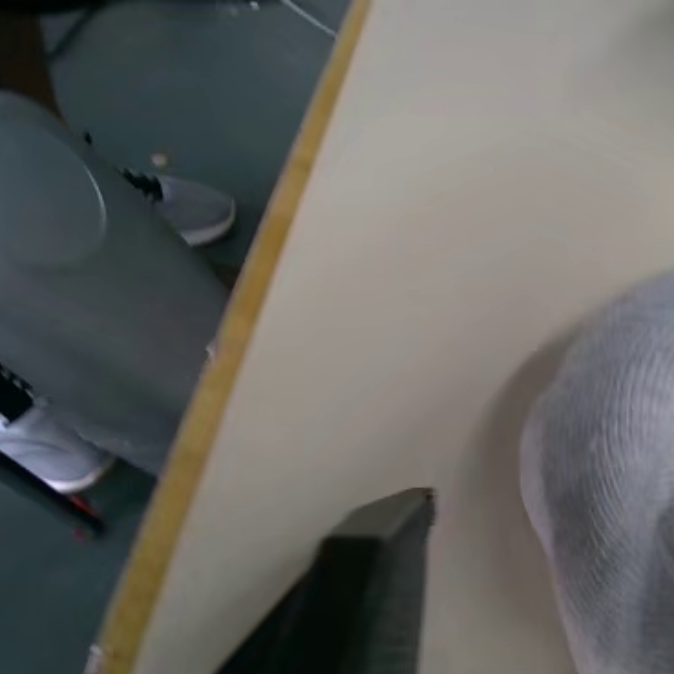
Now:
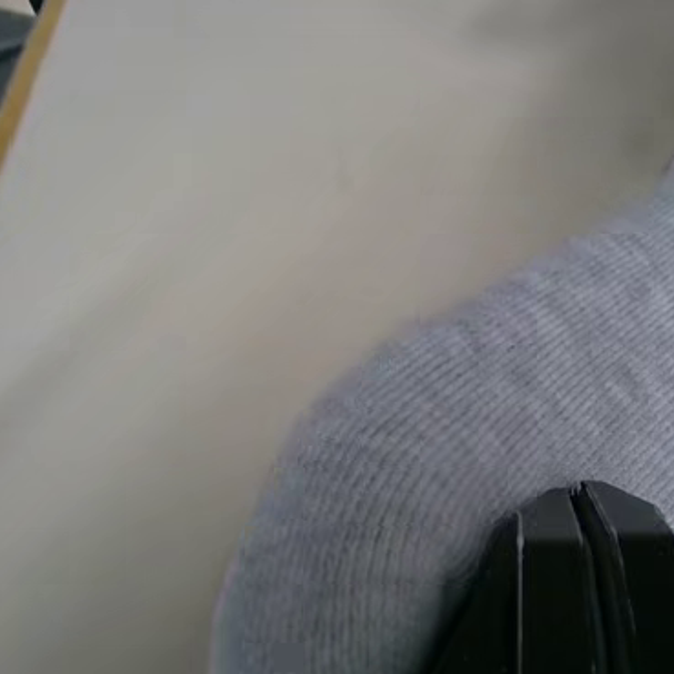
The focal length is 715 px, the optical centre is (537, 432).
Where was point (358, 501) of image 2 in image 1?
[624, 359]
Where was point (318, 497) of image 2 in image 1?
[601, 351]
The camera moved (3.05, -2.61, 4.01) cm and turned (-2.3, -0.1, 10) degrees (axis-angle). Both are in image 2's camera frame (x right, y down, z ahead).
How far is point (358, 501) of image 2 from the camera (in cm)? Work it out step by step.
Same point in image 1: (624, 359)
Lens distortion: small
With the camera's turn undone = (624, 359) rotated by (2.3, 0.1, -10) degrees = (609, 316)
Shift in x = 609 - 358 = 251 px
Pixels from centre = 609 - 537 = 72 px
Depth = (focal length * move right - pixels from centre * move ahead) / shift = (715 * 3.05 - 72 * 4.01) / 251 = (2180.75 - 288.72) / 251 = 1892.03 / 251 = 7.5 cm
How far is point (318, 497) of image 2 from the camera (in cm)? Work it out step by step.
Same point in image 1: (601, 351)
Lens distortion: small
With the camera's turn undone = (601, 351) rotated by (2.3, 0.1, -10) degrees = (585, 312)
Shift in x = 585 - 318 = 267 px
Pixels from centre = 585 - 537 = 48 px
Depth = (focal length * move right - pixels from centre * move ahead) / shift = (715 * 3.05 - 48 * 4.01) / 267 = (2180.75 - 192.48) / 267 = 1988.27 / 267 = 7.4 cm
